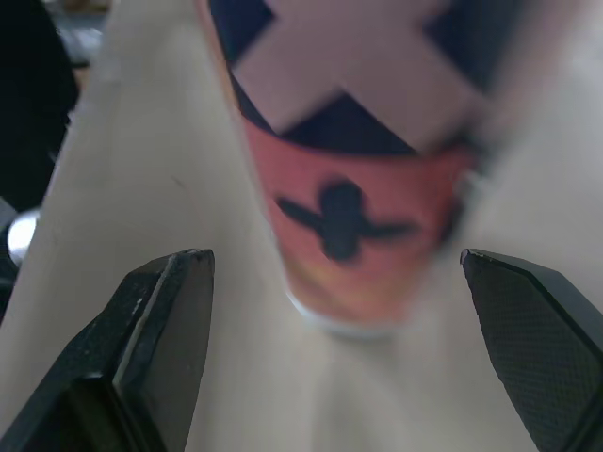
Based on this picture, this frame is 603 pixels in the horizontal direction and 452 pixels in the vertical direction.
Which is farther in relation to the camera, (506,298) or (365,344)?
(365,344)

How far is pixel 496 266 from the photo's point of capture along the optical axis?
85mm

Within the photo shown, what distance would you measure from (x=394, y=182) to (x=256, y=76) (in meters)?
0.033

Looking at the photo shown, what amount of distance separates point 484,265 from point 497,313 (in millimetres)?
12

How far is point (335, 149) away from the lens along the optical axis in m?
0.069

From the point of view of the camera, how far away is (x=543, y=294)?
0.069m

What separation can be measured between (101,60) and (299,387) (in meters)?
0.281

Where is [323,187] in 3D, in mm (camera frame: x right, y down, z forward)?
(4, -8, 77)

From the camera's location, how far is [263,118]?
0.071m

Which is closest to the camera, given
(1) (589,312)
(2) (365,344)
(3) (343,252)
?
(1) (589,312)

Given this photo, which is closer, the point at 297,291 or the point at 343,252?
the point at 343,252

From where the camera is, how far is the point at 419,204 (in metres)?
0.083

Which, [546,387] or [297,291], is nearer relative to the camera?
[546,387]

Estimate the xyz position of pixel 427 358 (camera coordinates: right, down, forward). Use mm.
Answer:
(44, 47, 130)

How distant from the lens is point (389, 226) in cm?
8.5

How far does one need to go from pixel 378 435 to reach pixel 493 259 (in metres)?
0.072

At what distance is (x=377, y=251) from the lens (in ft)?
0.305

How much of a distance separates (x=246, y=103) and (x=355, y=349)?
10.0cm

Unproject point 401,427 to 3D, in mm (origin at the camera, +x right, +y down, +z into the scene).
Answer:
(33, 66, 120)

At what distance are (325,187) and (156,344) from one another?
1.67 inches

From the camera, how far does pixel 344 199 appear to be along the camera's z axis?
0.078 metres

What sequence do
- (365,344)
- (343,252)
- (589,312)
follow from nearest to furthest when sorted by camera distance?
(589,312)
(343,252)
(365,344)

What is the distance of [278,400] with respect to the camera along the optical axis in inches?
5.09
